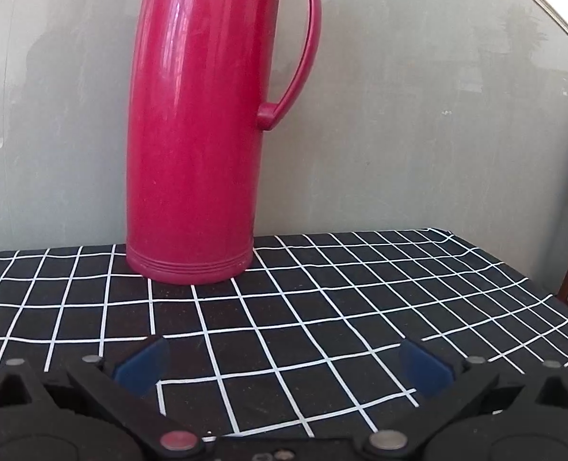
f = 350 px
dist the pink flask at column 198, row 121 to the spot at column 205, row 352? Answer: 18.2 cm
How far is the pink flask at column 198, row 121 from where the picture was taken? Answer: 27.9 cm
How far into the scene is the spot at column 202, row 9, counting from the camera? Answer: 24.3 cm
